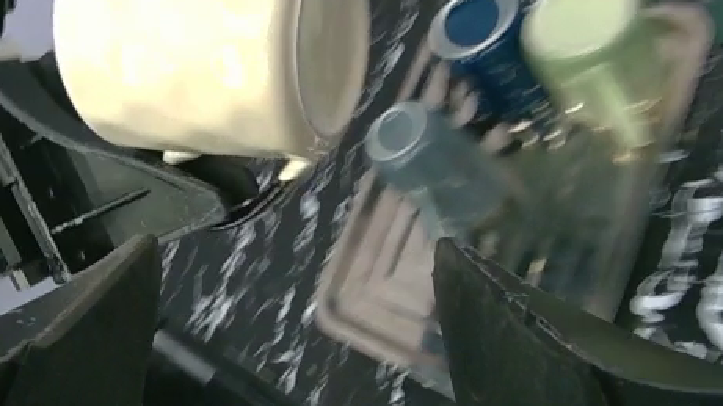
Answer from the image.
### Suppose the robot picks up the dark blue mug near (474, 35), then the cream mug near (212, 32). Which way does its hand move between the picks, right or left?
Left.

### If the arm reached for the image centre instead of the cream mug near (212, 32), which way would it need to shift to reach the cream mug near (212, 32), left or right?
Left.

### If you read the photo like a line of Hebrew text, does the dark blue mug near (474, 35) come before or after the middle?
Before.

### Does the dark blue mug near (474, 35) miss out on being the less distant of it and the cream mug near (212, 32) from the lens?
Yes.

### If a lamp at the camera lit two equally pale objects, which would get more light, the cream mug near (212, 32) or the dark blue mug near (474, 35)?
The cream mug.

